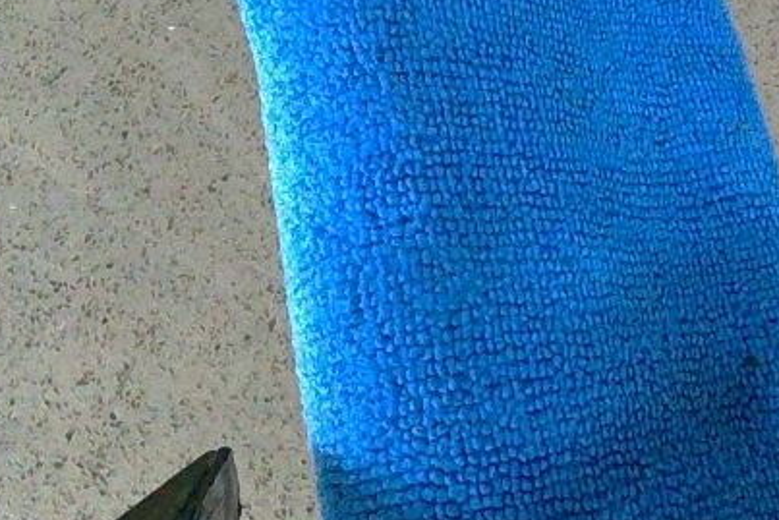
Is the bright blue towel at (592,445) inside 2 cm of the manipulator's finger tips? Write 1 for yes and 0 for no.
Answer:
1
